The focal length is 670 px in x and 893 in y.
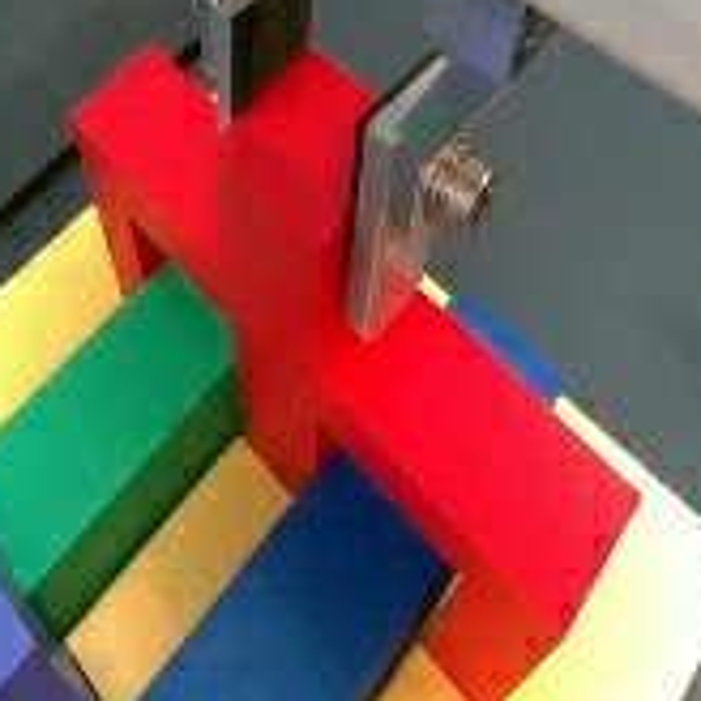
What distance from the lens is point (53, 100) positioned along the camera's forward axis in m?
0.323

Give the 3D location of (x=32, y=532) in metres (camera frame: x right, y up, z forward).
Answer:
(-0.084, -0.036, 0.167)

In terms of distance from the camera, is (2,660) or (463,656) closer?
(2,660)

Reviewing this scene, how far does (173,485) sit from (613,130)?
274mm

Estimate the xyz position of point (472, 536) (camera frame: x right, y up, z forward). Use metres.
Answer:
(0.024, -0.028, 0.138)

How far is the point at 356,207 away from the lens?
12.6 centimetres

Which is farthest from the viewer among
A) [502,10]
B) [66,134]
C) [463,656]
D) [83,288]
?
[66,134]

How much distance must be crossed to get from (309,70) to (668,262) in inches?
9.34

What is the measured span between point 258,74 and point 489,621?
10.1 cm

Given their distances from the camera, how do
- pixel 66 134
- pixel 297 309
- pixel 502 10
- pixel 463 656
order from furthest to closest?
pixel 66 134 → pixel 463 656 → pixel 297 309 → pixel 502 10

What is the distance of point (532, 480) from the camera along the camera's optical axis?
144mm

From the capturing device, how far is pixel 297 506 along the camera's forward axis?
17.2 cm

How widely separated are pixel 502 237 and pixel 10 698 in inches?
10.43

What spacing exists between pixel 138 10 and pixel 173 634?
26.3 cm

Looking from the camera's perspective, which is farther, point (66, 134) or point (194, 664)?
point (66, 134)

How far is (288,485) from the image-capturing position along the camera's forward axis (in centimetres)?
20.1

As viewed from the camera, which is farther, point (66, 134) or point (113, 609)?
point (66, 134)

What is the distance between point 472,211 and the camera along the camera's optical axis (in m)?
0.115

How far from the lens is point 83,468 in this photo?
0.574 feet

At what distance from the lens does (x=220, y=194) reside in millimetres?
142

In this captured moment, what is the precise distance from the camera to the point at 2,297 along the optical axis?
0.758ft

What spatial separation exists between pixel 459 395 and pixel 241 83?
68 millimetres

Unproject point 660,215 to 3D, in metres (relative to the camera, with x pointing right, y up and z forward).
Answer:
(0.146, 0.048, 0.336)
